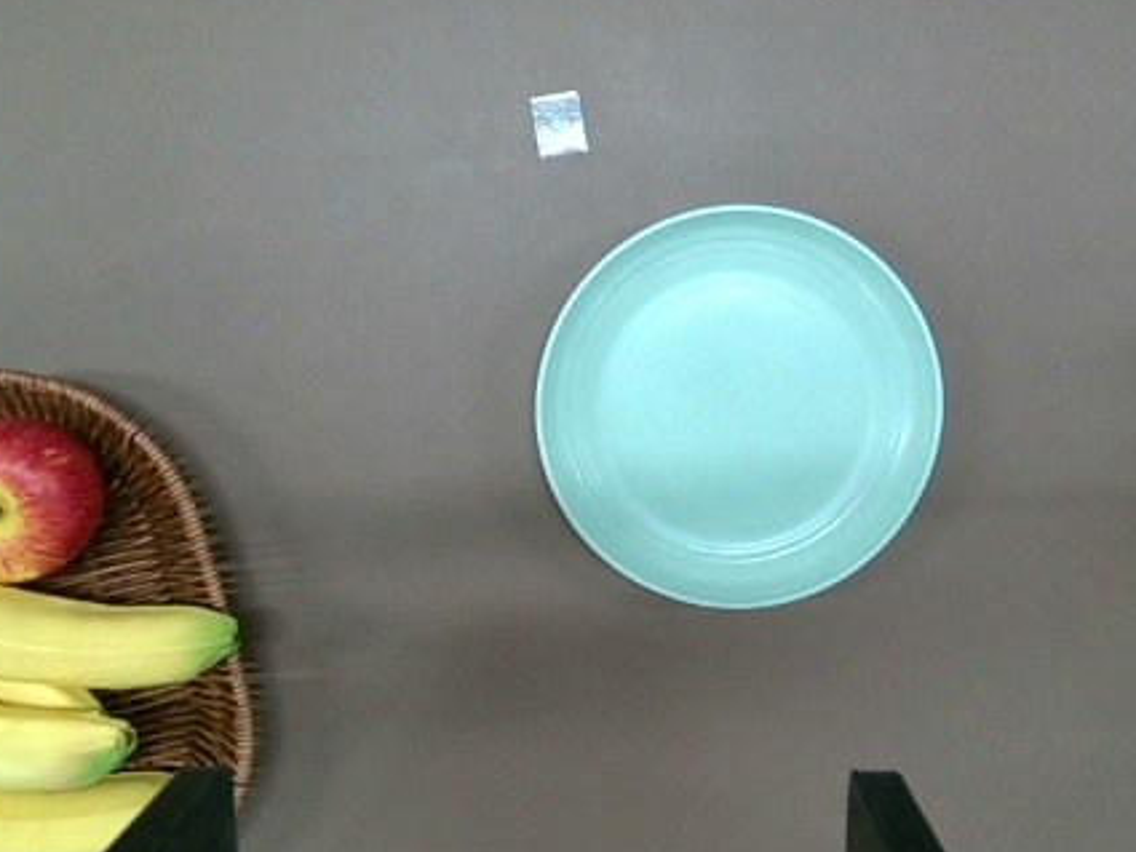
Estimate the pale green plate @ (741, 409)'s real width, not how big it looks in the image.
A) 19.6 centimetres
B) 40.7 centimetres
C) 84.4 centimetres
Answer:
A) 19.6 centimetres
What's the depth to the pale green plate @ (741, 409)?
A) 51.9 centimetres
B) 25.4 centimetres
Answer:
A) 51.9 centimetres
distance camera the wicker basket @ (153, 548)
A) 14.7 centimetres
B) 7.9 centimetres
C) 51.0 centimetres
D) 27.4 centimetres
Answer:
C) 51.0 centimetres
